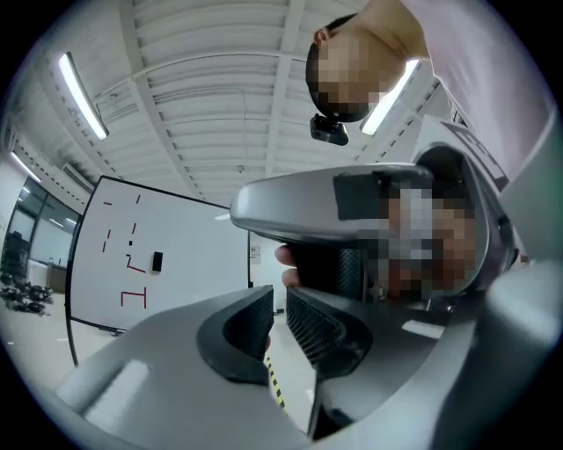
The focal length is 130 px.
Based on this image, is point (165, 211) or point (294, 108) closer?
point (165, 211)

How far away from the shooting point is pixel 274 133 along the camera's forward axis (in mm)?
1432

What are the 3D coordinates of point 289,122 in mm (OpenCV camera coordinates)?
(108, -1310, 1468)

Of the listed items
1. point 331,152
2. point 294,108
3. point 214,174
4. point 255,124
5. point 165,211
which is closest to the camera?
point 165,211

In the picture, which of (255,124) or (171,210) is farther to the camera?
(255,124)

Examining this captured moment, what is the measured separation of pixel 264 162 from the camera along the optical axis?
2084mm

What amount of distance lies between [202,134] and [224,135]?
1.015 feet

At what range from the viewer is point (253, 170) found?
2.236 meters

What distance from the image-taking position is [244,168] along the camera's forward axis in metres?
2.175

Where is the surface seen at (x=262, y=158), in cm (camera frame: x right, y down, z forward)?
(-30.7, -106.0, 201.5)

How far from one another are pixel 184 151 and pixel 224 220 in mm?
1662

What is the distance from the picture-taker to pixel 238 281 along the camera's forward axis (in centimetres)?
88.1

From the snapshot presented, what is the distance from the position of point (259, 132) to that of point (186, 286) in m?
1.875

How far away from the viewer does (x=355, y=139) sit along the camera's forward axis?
167.0cm

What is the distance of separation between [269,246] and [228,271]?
11.505 ft

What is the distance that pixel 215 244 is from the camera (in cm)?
86.2

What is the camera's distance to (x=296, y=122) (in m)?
1.468

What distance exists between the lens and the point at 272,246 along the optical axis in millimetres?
4366

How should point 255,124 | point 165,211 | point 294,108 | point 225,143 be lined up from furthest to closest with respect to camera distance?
point 225,143, point 255,124, point 294,108, point 165,211

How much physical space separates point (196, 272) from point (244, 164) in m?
1.895

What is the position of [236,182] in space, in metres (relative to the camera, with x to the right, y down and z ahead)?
(-0.900, -0.823, 2.495)

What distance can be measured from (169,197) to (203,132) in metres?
1.290

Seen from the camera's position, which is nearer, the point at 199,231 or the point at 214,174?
the point at 199,231
